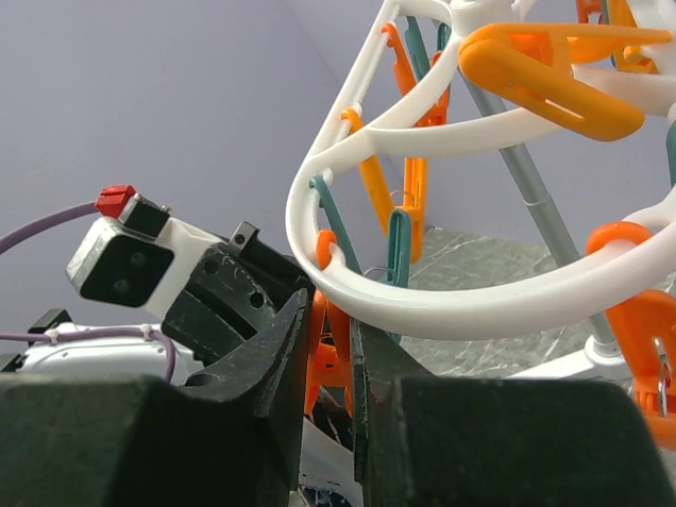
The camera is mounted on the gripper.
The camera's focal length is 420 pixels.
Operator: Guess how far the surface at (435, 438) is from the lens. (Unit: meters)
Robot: Maybe 0.031 m.
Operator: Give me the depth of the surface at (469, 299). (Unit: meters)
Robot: Depth: 0.097 m.
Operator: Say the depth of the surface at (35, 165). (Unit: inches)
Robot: 27.3 in.
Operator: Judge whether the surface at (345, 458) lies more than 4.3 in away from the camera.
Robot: Yes.
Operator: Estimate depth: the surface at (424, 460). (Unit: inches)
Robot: Roughly 1.2 in from the viewpoint.
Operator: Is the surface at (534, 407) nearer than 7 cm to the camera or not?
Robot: Yes.
